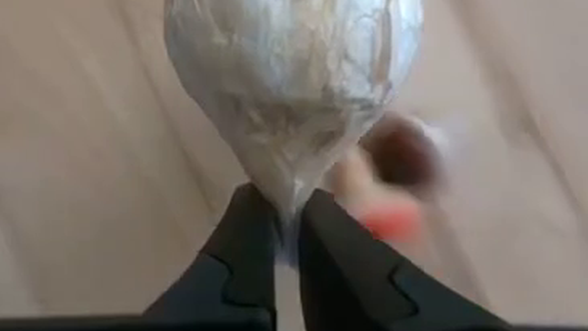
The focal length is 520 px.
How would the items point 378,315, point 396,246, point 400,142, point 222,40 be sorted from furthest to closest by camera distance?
1. point 396,246
2. point 400,142
3. point 222,40
4. point 378,315

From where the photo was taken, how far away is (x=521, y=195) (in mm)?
196

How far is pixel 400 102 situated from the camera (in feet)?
0.621

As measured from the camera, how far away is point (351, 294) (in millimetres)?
70

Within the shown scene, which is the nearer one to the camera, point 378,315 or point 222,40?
point 378,315

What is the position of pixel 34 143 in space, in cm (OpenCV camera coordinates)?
(-8.9, -0.7, 17.1)

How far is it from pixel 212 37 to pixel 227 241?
0.120 ft

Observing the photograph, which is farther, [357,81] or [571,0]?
[571,0]

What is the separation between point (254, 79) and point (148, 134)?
96 mm

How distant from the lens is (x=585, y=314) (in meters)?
0.200

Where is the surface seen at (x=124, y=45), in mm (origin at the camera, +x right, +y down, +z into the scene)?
(-59, -42, 175)

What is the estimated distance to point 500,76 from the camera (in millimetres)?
195

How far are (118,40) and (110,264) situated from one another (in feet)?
0.252

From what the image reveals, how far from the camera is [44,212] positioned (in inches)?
6.77

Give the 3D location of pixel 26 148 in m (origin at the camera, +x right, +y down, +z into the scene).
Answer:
(-0.092, -0.006, 0.171)

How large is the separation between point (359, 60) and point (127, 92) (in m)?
0.108

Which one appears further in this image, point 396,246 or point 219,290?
point 396,246

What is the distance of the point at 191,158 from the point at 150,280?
0.044 meters

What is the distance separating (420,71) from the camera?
190 mm

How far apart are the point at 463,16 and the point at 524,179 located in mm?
63

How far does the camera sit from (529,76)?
0.645 feet

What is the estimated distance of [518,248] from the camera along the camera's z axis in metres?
0.196

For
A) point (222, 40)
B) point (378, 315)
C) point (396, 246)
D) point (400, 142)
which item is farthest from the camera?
point (396, 246)
